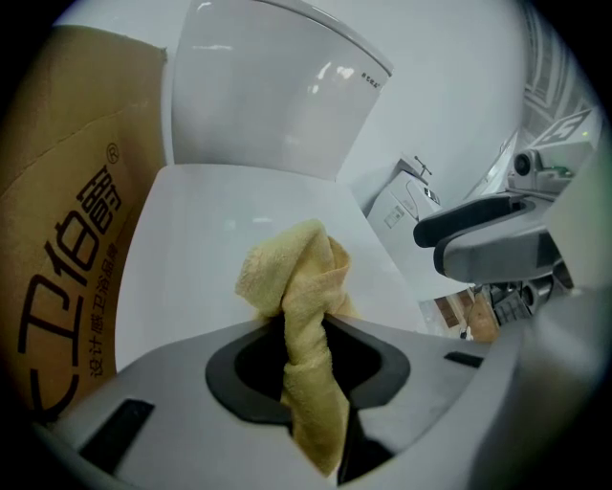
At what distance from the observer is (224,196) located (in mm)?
167

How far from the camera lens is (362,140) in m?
0.491

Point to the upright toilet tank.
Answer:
(267, 86)

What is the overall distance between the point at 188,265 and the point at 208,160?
0.671 feet

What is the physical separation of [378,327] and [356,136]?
1.168ft

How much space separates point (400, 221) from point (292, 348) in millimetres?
722

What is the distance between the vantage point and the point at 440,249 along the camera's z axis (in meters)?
0.062

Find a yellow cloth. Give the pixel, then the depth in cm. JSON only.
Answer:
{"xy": [298, 277], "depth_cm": 9.9}

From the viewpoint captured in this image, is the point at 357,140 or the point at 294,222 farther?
the point at 357,140

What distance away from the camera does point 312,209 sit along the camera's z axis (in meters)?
0.222

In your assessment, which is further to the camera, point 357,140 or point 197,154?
point 357,140

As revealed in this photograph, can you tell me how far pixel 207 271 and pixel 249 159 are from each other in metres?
0.219

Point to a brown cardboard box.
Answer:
(67, 191)

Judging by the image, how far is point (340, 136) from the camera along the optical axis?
25.6cm

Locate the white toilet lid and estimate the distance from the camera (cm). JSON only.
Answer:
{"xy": [192, 229], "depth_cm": 13.0}

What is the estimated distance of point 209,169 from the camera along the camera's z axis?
178mm

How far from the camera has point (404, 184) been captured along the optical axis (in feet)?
1.968

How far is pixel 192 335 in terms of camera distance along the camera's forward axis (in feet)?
0.283

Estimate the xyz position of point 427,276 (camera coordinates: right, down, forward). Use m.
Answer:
(0.567, 0.143, 0.544)

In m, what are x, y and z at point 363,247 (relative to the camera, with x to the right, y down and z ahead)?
(0.096, 0.004, 0.226)

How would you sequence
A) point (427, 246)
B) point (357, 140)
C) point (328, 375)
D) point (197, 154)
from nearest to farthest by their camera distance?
point (328, 375)
point (427, 246)
point (197, 154)
point (357, 140)
